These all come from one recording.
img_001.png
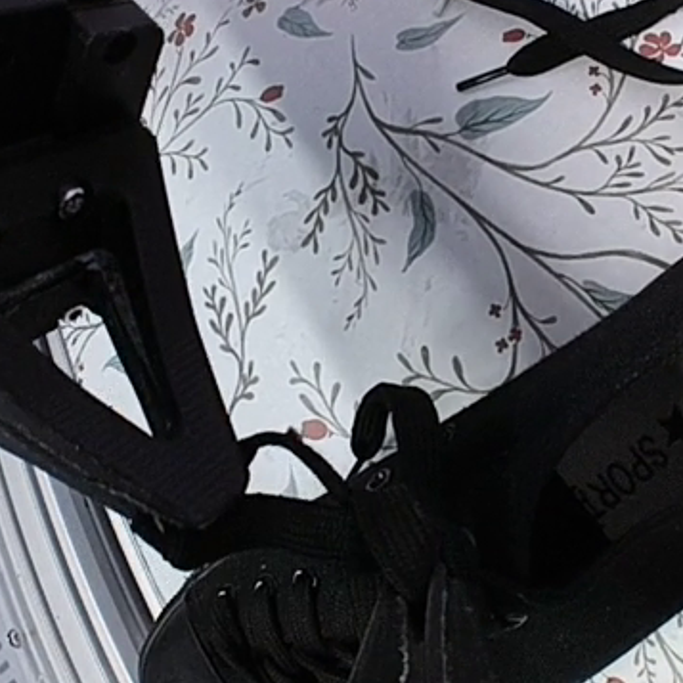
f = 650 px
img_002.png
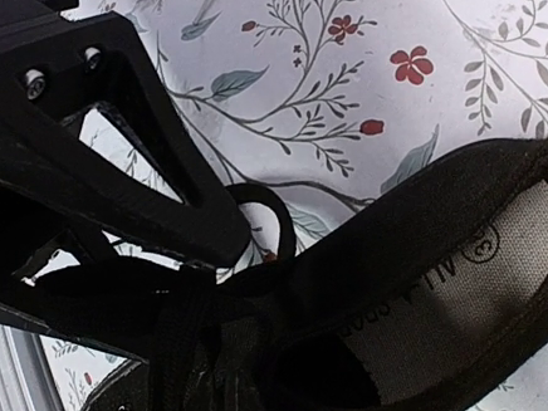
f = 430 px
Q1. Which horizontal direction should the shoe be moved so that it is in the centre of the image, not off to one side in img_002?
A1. left

